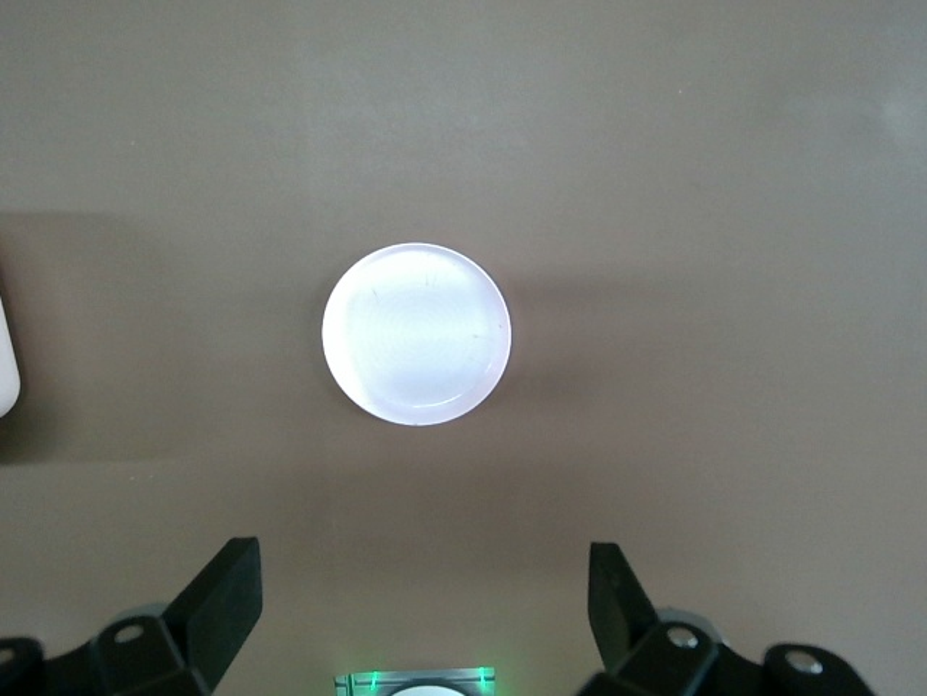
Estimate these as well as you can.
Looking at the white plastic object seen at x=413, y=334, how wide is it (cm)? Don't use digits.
nineteen centimetres
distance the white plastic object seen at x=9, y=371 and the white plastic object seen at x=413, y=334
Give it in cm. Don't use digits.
forty centimetres
